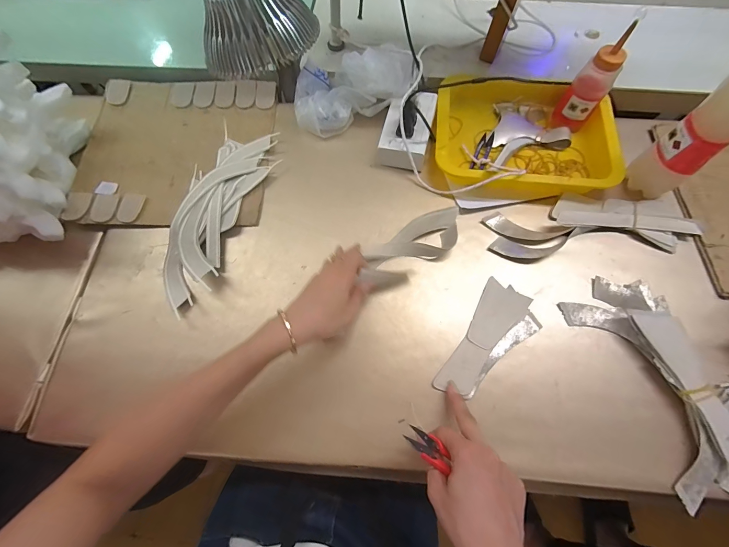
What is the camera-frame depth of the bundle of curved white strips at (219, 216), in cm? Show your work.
Opposite edges: (270, 134), (177, 316)
Real span parallel to the image plane ≈ 28.9 cm
Span in pixels = sqrt((270 - 177)^2 + (316 - 134)^2) = 204 px
Focal length ≈ 320 px
Depth = focal length * real span / span in pixels = 320 * 28.9 / 204 = 45.3 cm
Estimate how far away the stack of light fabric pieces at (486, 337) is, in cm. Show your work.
Opposite edges: (522, 294), (464, 399)
Real span parallel to the image plane ≈ 14.8 cm
Span in pixels = sqrt((522 - 464)^2 + (399 - 294)^2) = 120 px
Depth = focal length * real span / span in pixels = 320 * 14.8 / 120 = 39.5 cm
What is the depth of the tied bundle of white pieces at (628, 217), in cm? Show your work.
Opposite edges: (560, 197), (702, 234)
Real span parallel to the image plane ≈ 20.3 cm
Span in pixels = sqrt((702 - 560)^2 + (234 - 197)^2) = 147 px
Depth = focal length * real span / span in pixels = 320 * 20.3 / 147 = 44.2 cm
